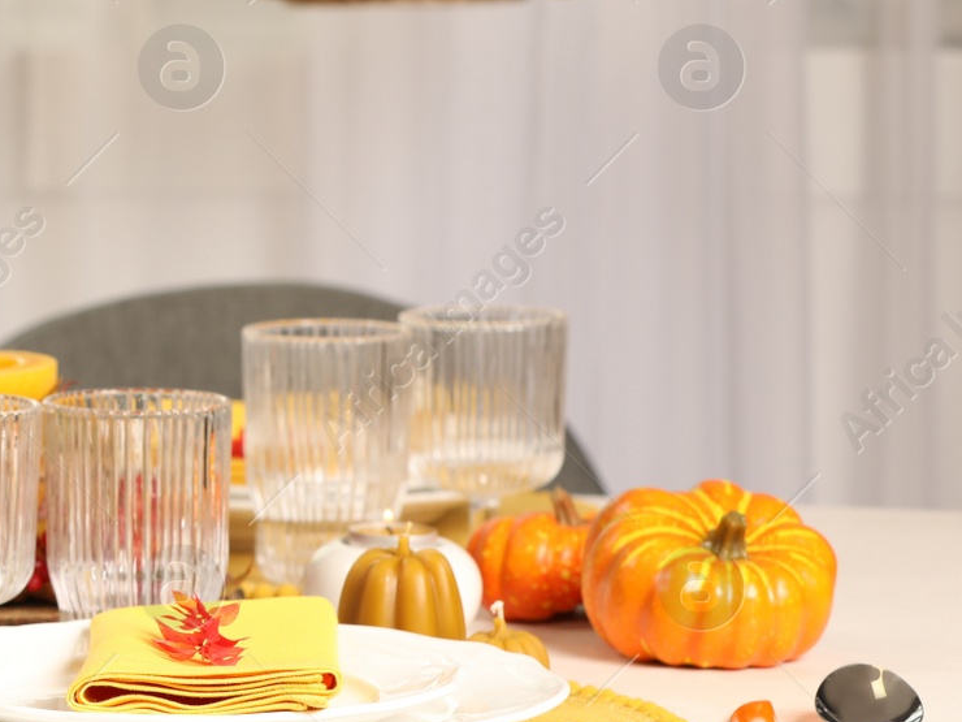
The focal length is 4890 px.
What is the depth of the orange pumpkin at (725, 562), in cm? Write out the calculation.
Edge pixels: (582, 570), (837, 570)
Physical span ≈ 10.6 cm
Span in pixels = 837 − 582 = 255 px
Distance = focal length × physical span / span in pixels = 4890 × 10.6 / 255 = 203.3 cm
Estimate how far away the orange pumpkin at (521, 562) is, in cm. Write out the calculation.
Edge pixels: (554, 490), (553, 617)
Physical span ≈ 5.4 cm
Span in pixels = √((554 − 553)² + (617 − 490)²) = 127 px
Distance = focal length × physical span / span in pixels = 4890 × 5.4 / 127 = 207.9 cm
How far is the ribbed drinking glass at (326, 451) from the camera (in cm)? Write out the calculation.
Edge pixels: (292, 320), (300, 585)
Physical span ≈ 11.5 cm
Span in pixels = √((300 − 292)² + (585 − 320)²) = 265 px
Distance = focal length × physical span / span in pixels = 4890 × 11.5 / 265 = 212.2 cm
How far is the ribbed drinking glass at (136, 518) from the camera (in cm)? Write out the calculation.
Edge pixels: (136, 388), (136, 606)
Physical span ≈ 8.7 cm
Span in pixels = 606 − 388 = 218 px
Distance = focal length × physical span / span in pixels = 4890 × 8.7 / 218 = 195.2 cm
